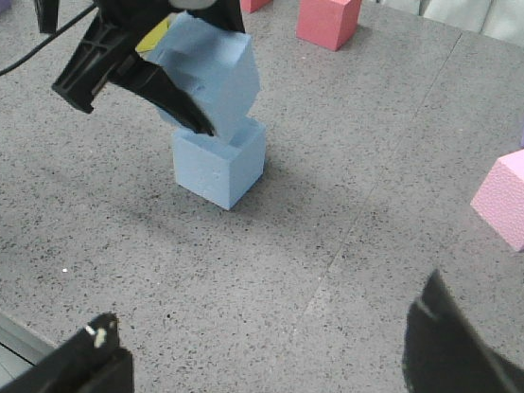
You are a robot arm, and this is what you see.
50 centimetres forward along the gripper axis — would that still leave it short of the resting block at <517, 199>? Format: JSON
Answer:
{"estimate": false}
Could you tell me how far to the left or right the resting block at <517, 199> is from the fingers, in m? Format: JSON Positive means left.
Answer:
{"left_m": -0.212}
